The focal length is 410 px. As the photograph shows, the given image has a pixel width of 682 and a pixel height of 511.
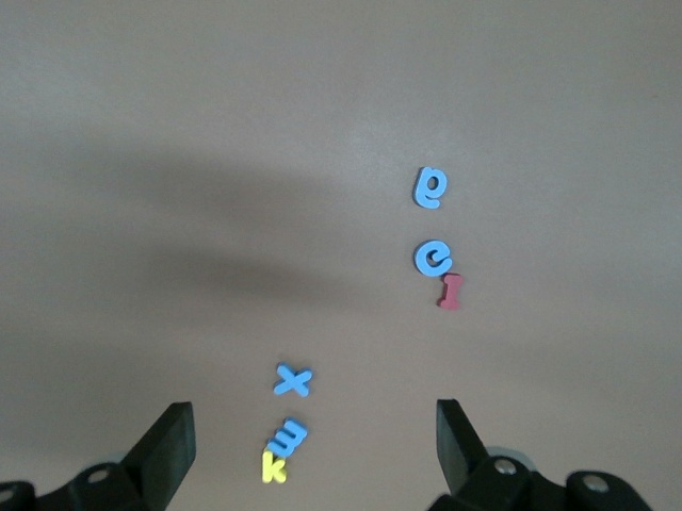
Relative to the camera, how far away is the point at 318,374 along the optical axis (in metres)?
0.383

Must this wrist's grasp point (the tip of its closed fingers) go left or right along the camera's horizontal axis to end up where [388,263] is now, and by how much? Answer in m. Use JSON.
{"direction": "right", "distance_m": 0.051}

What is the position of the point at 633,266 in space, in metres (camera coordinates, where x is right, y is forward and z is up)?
(0.271, 0.381, -0.009)

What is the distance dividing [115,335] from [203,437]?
0.124m

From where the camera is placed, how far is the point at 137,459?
4.47 inches

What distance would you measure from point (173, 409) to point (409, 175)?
27.1cm

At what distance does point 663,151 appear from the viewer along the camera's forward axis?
1.186ft

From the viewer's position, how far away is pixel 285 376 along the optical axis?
1.232 ft

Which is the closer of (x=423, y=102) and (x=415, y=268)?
(x=423, y=102)

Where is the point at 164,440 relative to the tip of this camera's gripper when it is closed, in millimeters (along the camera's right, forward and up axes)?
(-43, -41, 5)

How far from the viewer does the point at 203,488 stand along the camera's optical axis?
39.8 cm

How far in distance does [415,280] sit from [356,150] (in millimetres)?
125

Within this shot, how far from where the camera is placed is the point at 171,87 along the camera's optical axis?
326mm

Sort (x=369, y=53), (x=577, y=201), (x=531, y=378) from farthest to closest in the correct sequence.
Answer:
(x=531, y=378), (x=577, y=201), (x=369, y=53)

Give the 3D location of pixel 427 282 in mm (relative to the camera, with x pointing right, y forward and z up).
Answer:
(76, 373, -23)

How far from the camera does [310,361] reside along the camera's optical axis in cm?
38.0

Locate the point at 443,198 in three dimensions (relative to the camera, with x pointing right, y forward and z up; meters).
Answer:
(0.087, 0.359, 0.051)

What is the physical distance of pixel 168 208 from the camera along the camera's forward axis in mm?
345

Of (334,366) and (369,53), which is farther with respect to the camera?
(334,366)

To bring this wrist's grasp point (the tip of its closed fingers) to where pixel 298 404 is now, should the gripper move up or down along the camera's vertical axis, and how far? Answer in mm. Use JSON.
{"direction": "down", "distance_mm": 79}

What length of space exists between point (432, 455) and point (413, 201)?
0.824 feet

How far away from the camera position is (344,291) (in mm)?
369

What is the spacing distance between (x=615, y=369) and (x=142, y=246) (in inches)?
18.01

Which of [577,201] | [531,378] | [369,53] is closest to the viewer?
[369,53]

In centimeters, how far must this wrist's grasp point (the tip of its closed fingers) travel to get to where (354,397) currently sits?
23.8

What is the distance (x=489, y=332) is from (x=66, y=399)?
1.290 ft
